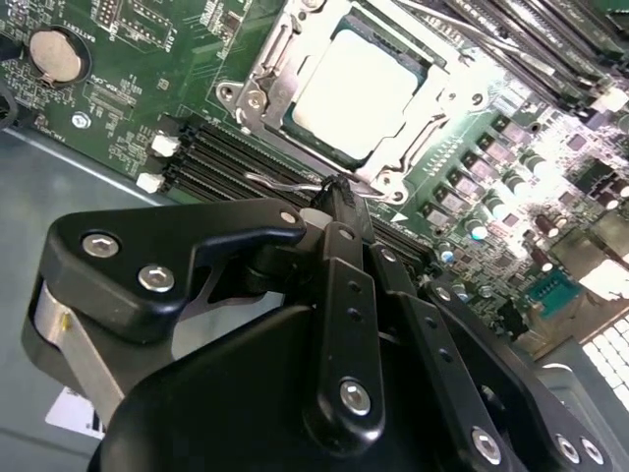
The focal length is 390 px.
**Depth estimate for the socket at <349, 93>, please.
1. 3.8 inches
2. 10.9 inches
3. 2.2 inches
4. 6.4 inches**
4

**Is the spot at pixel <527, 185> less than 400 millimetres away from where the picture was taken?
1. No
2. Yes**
2

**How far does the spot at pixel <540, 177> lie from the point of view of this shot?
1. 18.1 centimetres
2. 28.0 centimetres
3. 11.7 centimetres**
1

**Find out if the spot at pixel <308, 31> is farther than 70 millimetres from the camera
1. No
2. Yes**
2

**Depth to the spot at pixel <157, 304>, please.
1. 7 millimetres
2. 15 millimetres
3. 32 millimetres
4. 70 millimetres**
4

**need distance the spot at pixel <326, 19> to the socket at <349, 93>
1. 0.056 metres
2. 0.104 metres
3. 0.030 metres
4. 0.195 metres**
3

